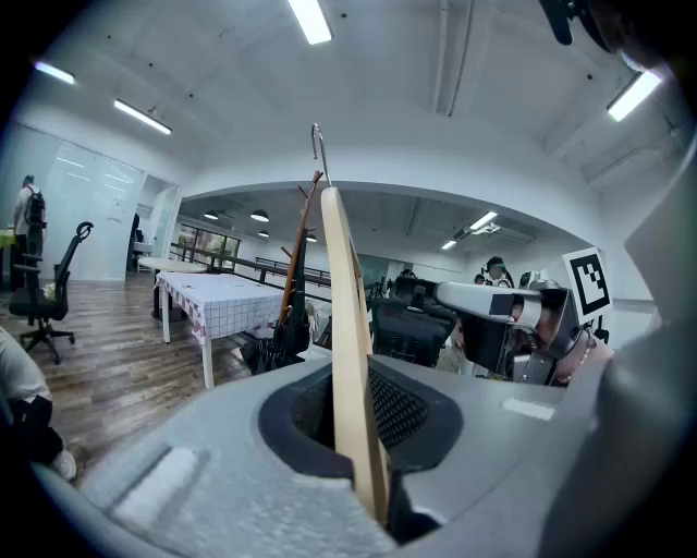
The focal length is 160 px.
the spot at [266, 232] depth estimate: 610.8 cm
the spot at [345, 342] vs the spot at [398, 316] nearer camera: the spot at [345, 342]
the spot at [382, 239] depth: 592.3 cm
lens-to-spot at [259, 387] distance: 6.1 cm
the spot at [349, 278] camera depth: 10.2 cm
